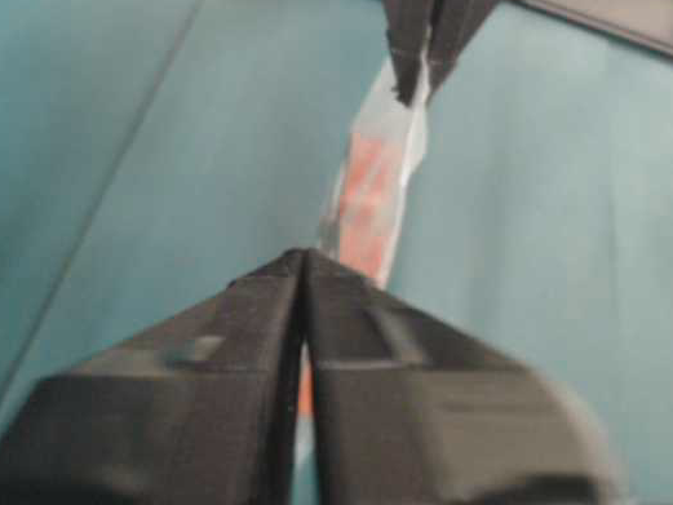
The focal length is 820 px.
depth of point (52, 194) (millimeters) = 488
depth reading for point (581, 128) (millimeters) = 667
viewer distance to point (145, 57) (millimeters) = 586
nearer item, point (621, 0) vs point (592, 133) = point (592, 133)
